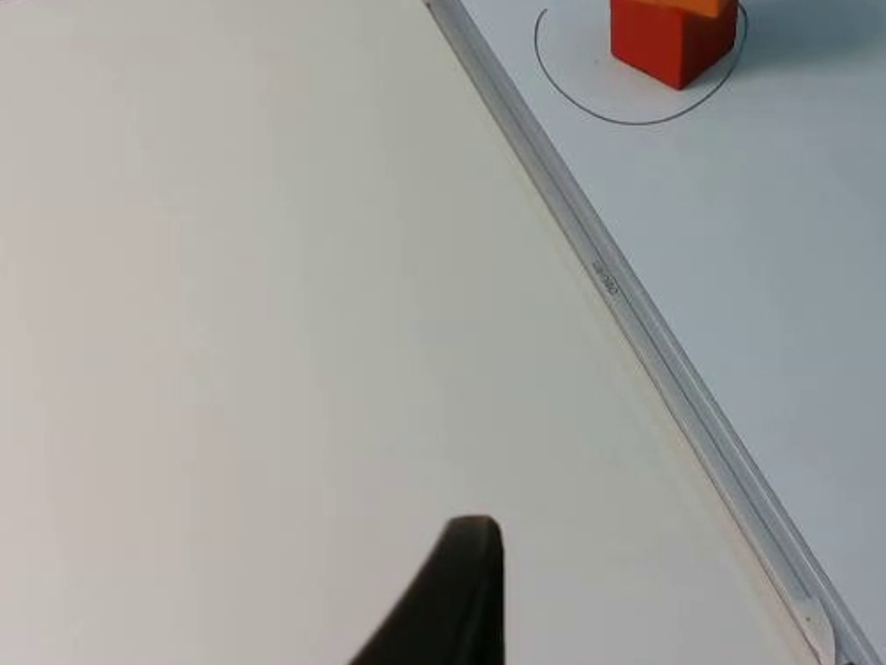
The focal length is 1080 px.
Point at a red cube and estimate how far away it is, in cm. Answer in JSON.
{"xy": [673, 43], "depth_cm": 56.6}
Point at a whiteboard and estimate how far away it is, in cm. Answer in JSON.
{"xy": [869, 235], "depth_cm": 51.3}
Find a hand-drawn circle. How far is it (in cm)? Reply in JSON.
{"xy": [602, 85], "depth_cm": 59.5}
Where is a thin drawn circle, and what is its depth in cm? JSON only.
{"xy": [743, 32], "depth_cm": 62.0}
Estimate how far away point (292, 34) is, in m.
0.65
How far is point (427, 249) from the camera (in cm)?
52.6
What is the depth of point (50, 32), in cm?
66.0
